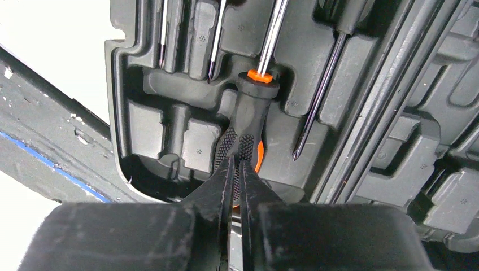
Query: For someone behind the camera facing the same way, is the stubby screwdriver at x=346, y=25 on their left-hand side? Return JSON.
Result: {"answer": "no"}
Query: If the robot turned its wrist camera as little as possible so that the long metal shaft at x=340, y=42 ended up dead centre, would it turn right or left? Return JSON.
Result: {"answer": "right"}
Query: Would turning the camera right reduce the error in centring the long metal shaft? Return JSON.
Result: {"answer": "yes"}
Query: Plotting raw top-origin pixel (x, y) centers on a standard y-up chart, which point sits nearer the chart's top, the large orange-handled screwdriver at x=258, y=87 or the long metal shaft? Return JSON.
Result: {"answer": "the large orange-handled screwdriver"}
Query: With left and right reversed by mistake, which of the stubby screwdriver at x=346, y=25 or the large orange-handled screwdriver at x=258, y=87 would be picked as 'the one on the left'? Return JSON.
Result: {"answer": "the stubby screwdriver"}
